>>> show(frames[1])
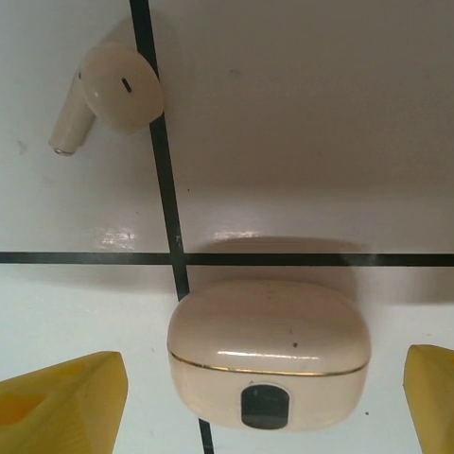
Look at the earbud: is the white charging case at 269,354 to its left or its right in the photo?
right

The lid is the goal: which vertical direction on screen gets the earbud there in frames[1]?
down

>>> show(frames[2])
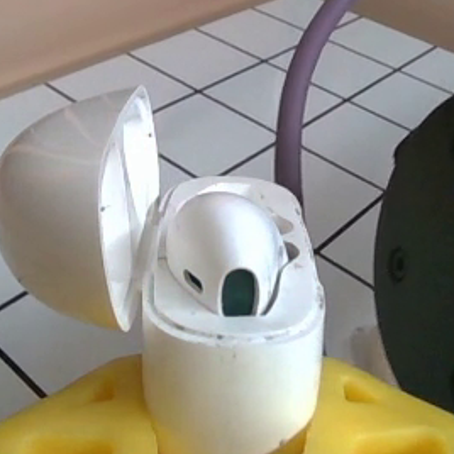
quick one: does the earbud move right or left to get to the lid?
left

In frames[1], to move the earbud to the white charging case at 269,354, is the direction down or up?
down

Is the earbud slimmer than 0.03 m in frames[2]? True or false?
True

